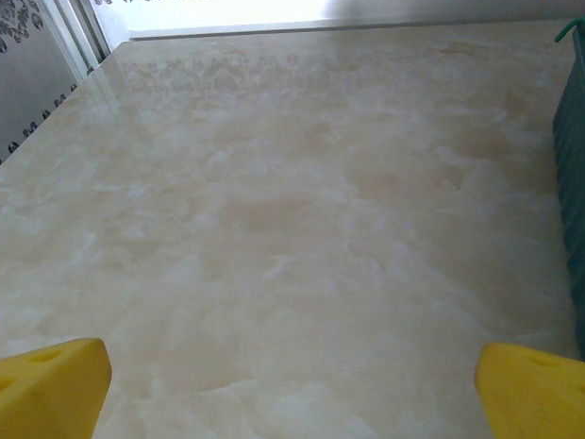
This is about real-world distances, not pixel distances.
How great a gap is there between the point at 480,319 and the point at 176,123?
0.25m

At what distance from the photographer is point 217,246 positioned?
205 millimetres

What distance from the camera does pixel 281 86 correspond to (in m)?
0.32

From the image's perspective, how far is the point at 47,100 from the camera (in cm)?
40.3

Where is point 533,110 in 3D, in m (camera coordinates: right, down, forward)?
(0.171, -0.077, 0.264)

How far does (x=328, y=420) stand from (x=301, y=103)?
233 millimetres

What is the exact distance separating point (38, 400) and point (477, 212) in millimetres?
206

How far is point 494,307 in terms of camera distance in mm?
166

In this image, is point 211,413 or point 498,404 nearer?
point 498,404

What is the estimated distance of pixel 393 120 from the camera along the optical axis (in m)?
0.27

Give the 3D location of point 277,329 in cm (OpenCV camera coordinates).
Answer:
(-0.7, 5.0, 16.8)

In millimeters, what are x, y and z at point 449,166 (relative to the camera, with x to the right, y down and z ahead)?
(98, -33, 232)

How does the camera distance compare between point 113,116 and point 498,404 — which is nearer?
point 498,404

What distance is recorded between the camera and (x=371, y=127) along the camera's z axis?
10.56 inches

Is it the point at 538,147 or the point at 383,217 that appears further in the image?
the point at 538,147

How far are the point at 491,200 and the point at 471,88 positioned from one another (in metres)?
0.13

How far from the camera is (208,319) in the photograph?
0.17m

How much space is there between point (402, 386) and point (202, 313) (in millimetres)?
95

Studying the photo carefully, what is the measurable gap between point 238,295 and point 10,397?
0.399ft

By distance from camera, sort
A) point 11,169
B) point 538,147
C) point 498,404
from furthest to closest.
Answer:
point 11,169, point 538,147, point 498,404

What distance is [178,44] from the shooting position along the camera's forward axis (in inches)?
16.08

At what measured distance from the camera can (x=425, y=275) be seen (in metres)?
0.18

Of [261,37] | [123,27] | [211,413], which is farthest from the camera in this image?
[123,27]
